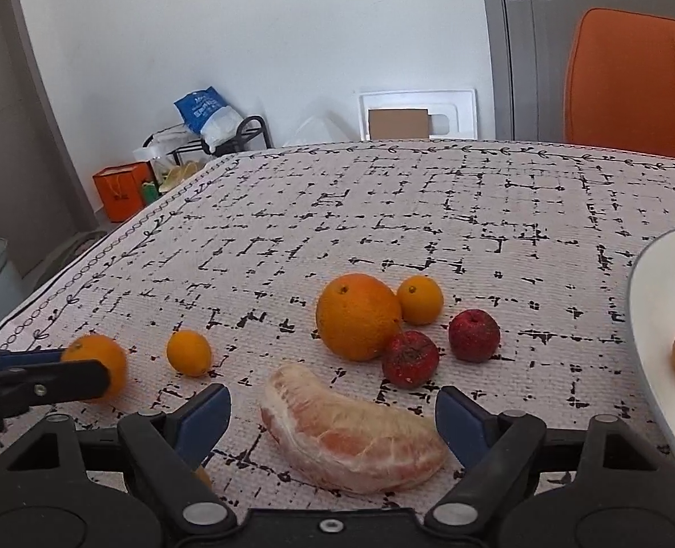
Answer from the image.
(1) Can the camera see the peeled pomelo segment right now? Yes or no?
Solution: yes
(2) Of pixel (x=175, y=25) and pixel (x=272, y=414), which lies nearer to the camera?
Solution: pixel (x=272, y=414)
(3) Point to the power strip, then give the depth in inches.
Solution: can't see any power strip
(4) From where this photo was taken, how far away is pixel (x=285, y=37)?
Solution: 62.6 inches
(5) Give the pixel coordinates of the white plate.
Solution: (x=662, y=278)
